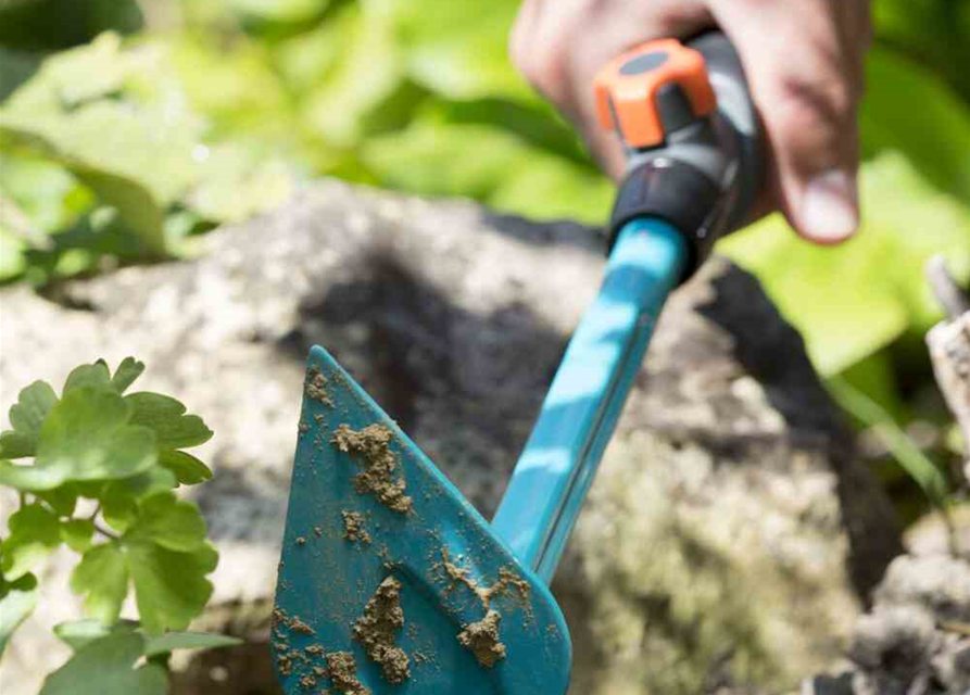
Along its longest axis, the dirt clump on blade at <385, 631> measures 0.022 m.
Side to side, the width of the orange grip accent is about 0.026 m.
Relative to the camera, the dirt clump on blade at <385, 631> sits at a depth of 0.434 m.
